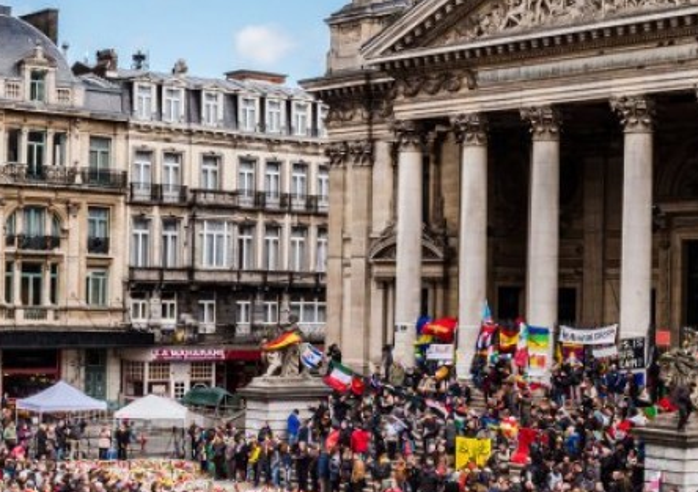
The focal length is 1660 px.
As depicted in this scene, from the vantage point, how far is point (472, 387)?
1854 inches

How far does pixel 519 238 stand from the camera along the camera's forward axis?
5428cm

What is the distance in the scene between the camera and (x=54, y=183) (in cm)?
7007

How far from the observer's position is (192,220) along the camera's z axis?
75414mm

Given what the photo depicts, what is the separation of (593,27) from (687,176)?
7.27 metres

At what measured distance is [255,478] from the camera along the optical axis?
142 ft

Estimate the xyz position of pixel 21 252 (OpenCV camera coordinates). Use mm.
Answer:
(-13605, 257, 69113)

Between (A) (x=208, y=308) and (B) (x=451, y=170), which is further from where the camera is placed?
(A) (x=208, y=308)

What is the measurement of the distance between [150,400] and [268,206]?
29950 millimetres

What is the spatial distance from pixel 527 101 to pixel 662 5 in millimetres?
5526

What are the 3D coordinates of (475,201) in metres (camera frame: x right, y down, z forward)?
(3.78, -1.31, 49.59)

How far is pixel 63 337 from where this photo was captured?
69.4m

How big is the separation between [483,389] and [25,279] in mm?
29340

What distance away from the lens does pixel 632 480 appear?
36.7m

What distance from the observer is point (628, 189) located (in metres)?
44.4

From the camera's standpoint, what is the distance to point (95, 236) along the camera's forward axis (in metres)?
72.0

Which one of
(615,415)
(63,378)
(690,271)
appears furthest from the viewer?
(63,378)

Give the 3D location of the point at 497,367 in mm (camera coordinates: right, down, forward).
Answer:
(4126, 3358, 46276)

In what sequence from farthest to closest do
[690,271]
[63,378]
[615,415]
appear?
[63,378]
[690,271]
[615,415]

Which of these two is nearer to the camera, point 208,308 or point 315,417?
point 315,417

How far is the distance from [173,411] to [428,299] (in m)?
10.6

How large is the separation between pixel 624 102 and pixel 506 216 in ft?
35.0

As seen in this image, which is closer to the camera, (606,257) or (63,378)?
(606,257)
